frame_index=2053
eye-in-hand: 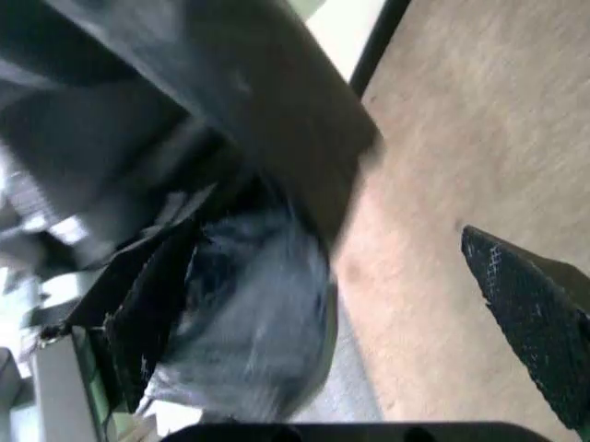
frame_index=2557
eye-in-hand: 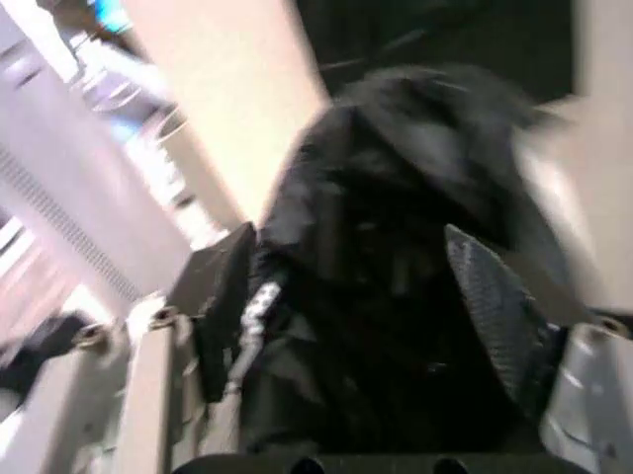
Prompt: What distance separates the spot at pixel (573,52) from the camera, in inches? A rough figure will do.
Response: 13 inches

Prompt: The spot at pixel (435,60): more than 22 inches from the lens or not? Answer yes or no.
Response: no

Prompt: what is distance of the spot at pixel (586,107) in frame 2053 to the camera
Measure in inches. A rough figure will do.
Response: 14 inches

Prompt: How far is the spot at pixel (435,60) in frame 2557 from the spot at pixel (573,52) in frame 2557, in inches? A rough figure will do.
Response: 6 inches

